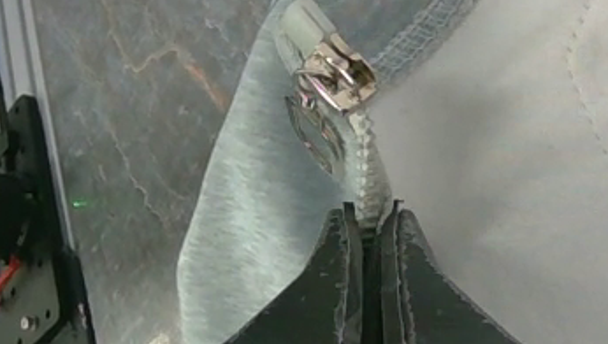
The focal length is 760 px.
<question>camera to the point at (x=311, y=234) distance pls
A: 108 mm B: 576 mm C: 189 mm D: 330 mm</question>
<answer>D</answer>
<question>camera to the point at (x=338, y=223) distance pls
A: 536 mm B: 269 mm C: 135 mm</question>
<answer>C</answer>
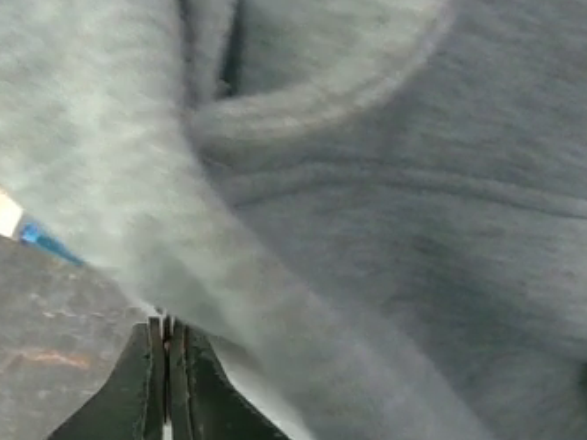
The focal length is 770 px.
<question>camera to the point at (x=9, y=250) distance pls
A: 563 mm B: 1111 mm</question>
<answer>A</answer>
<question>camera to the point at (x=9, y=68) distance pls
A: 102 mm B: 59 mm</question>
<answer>A</answer>
